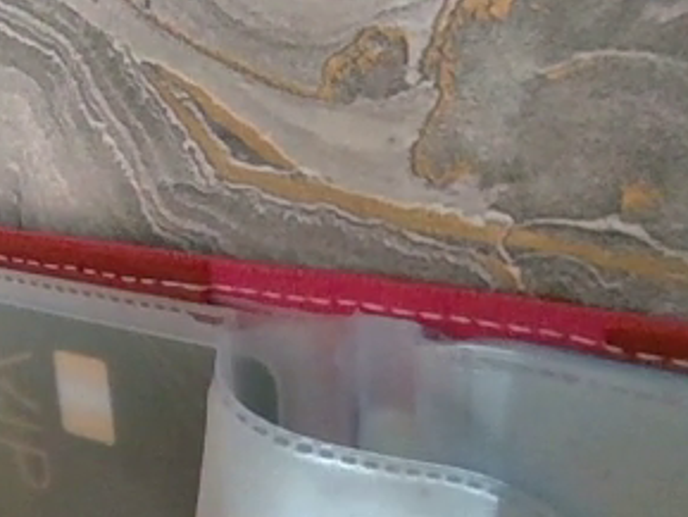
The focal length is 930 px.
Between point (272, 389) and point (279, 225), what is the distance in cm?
1.8

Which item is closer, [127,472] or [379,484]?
[379,484]

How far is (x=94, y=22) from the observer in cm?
10.6

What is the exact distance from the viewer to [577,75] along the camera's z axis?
0.080m

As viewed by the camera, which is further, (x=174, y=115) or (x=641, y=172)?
(x=174, y=115)

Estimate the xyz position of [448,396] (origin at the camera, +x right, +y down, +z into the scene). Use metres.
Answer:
(0.010, 0.014, 0.093)

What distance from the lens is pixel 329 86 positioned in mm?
93

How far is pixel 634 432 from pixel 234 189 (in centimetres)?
4.8

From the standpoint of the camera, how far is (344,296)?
0.096 metres

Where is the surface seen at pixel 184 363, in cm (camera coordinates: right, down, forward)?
(-1.9, 1.2, 10.8)

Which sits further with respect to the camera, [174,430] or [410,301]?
[174,430]

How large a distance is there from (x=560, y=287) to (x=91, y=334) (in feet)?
0.195

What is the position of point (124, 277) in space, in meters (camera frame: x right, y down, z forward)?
(-0.026, 0.002, 0.110)

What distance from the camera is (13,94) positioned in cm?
11.6

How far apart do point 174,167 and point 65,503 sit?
5.4cm

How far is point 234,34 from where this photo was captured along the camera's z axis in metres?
0.097

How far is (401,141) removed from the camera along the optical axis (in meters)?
0.090

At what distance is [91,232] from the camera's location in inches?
4.52

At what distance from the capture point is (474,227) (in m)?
0.088

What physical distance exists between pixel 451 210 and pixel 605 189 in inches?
0.58

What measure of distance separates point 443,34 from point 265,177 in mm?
25
